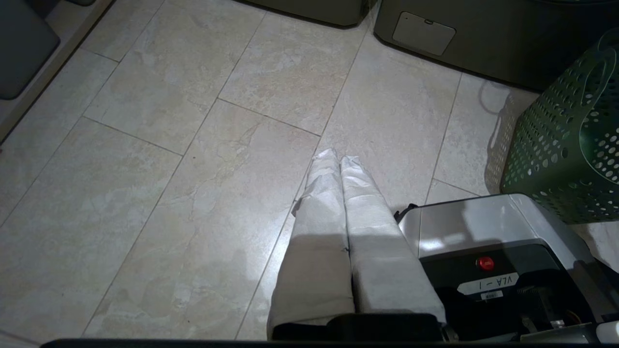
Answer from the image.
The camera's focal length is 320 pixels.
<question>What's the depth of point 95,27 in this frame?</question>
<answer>101.6 cm</answer>
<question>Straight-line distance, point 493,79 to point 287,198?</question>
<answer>74.5 cm</answer>
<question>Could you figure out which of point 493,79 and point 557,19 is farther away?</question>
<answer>Point 493,79</answer>
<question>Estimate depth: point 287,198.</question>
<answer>86.2 cm</answer>
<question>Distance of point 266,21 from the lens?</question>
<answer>105.1 cm</answer>
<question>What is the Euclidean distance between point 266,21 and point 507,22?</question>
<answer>71.1 cm</answer>
